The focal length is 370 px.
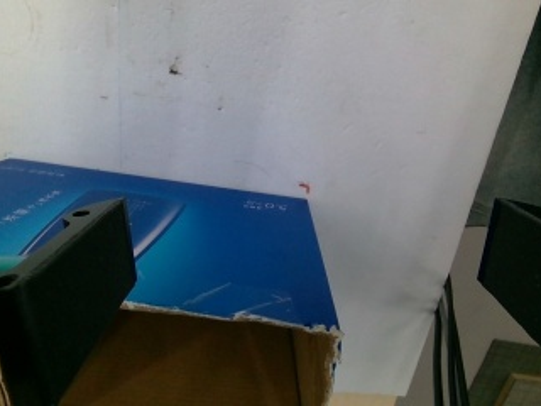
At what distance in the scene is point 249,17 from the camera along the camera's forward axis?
261mm

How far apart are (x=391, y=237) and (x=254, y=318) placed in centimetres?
20.4

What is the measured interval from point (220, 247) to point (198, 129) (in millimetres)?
120

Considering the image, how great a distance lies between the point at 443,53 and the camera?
270 millimetres

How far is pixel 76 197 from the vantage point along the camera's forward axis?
24.0 centimetres

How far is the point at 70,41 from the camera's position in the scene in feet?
0.87

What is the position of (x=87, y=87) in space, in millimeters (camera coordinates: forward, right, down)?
(277, -138, -87)

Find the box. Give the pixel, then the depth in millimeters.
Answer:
[195, 246], 203 millimeters

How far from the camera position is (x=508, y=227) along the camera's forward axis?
0.296ft

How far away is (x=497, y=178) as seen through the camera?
387mm

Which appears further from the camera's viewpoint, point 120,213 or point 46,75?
point 46,75

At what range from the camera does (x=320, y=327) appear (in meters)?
0.16

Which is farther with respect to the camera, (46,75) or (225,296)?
(46,75)

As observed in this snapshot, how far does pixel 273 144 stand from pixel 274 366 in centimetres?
16.6

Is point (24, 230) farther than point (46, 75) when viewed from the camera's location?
No

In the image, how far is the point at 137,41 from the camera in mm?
266

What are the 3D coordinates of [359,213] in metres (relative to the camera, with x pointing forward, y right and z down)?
(0.314, 0.076, 0.009)

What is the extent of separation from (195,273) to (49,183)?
0.15m
